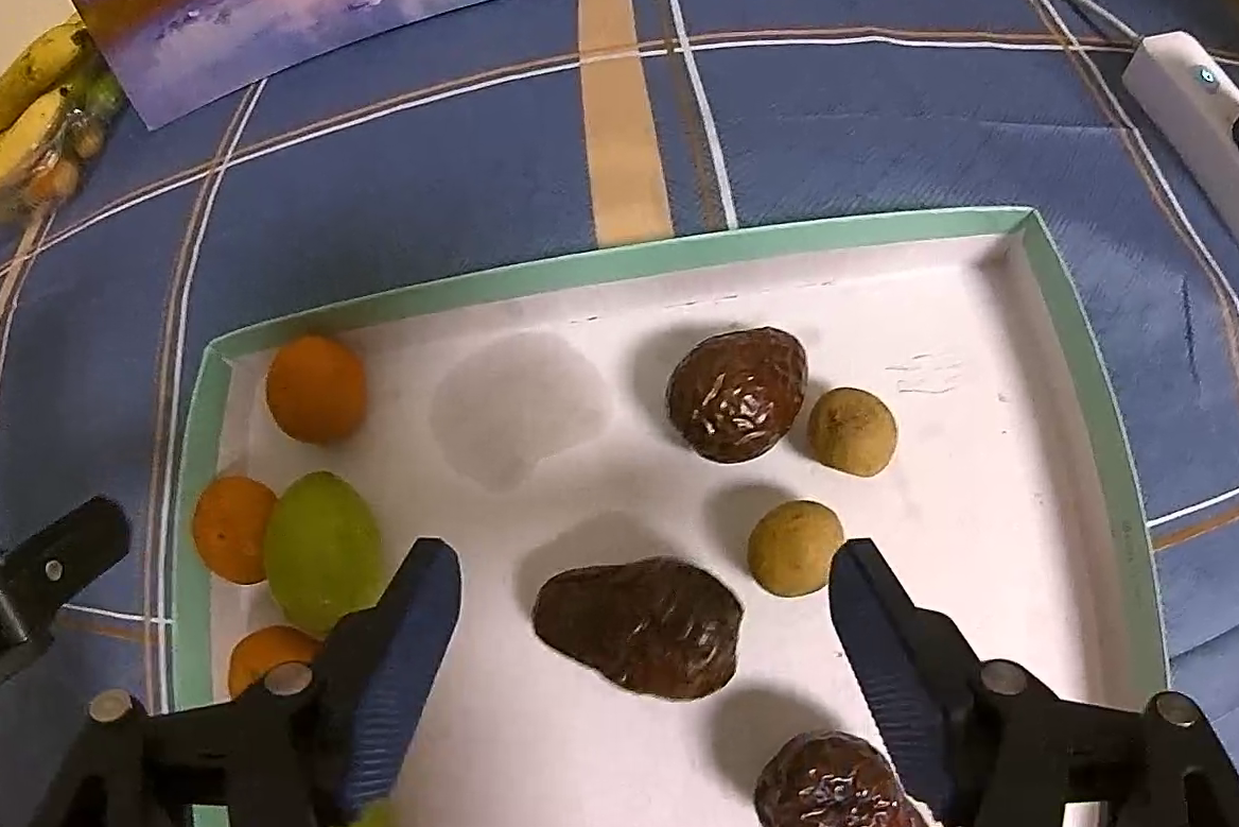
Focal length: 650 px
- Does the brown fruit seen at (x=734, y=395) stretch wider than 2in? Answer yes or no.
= No
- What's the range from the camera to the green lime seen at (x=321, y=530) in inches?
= 6.6
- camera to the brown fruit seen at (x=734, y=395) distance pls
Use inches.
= 6.7
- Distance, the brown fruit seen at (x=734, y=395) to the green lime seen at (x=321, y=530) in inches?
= 4.9
